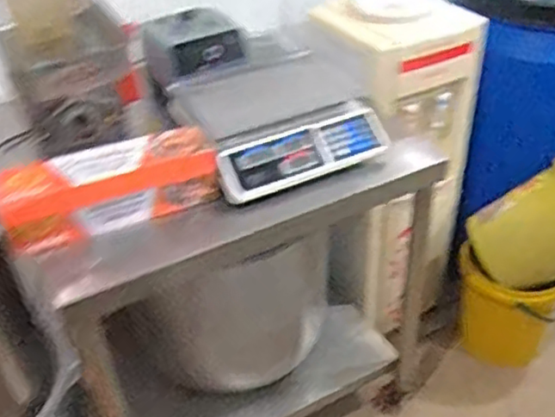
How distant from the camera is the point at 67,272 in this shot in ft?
3.571

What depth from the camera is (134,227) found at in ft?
3.654

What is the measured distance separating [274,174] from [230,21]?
48.1 cm

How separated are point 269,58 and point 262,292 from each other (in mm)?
533

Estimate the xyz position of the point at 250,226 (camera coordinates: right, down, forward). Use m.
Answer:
(-0.048, 0.032, 1.150)

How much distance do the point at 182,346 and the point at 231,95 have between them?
0.613 metres

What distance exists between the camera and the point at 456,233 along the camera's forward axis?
1806mm

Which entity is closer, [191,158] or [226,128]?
[191,158]

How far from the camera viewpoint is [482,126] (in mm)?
1719

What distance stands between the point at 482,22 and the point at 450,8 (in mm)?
84

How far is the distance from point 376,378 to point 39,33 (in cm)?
114.4

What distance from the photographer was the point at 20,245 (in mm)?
1043

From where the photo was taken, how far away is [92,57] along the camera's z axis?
1.059 m

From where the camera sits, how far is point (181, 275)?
107.8 centimetres

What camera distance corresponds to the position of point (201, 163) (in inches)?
43.69

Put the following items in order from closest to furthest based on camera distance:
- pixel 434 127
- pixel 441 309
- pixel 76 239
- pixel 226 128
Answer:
pixel 76 239 → pixel 226 128 → pixel 434 127 → pixel 441 309

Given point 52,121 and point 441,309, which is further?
point 441,309

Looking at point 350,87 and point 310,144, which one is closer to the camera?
point 310,144

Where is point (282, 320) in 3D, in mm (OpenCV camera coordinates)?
(13, 270, 1522)

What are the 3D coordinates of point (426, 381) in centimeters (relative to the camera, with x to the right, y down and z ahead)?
(41.2, 47.7, 174.2)

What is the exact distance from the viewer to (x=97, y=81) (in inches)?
42.81

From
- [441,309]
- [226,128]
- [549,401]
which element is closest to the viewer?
[226,128]

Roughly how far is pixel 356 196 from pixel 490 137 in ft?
2.314
